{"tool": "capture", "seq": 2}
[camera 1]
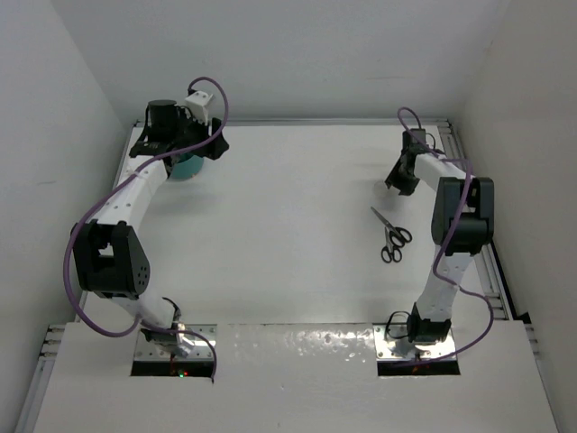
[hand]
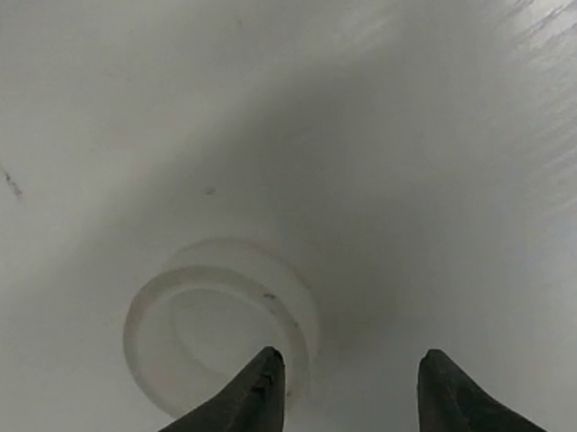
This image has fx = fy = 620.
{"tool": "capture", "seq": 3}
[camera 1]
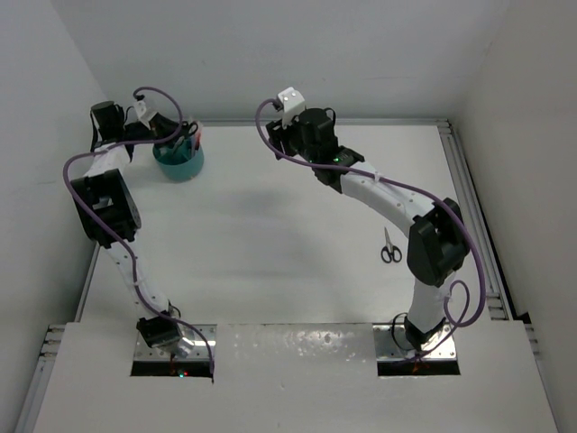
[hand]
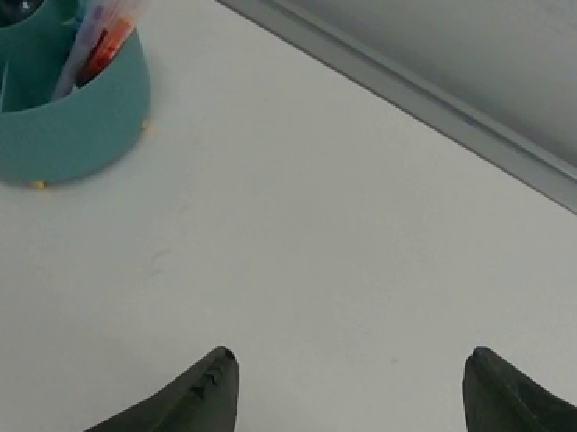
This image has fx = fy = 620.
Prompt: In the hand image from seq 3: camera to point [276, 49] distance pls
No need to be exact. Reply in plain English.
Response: Relative to the camera, point [276, 49] sits at a depth of 55 cm.

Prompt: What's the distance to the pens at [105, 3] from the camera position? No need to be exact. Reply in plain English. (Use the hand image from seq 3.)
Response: Seen from the camera, the pens at [105, 3] lies at a depth of 40 cm.

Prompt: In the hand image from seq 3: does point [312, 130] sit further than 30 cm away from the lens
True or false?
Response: True

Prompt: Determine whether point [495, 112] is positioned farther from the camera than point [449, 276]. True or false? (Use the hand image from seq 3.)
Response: True

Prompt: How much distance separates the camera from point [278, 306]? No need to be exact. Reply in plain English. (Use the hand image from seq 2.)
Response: Point [278, 306] lies at roughly 17 cm from the camera.

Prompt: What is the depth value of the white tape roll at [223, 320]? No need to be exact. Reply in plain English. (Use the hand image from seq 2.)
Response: Relative to the camera, the white tape roll at [223, 320] sits at a depth of 18 cm.

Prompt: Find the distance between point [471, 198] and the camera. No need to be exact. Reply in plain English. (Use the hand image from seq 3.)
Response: Measured from the camera, point [471, 198] is 47 cm away.

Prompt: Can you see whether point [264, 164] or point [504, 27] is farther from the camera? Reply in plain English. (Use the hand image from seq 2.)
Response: For point [264, 164] versus point [504, 27], the deeper object is point [264, 164].

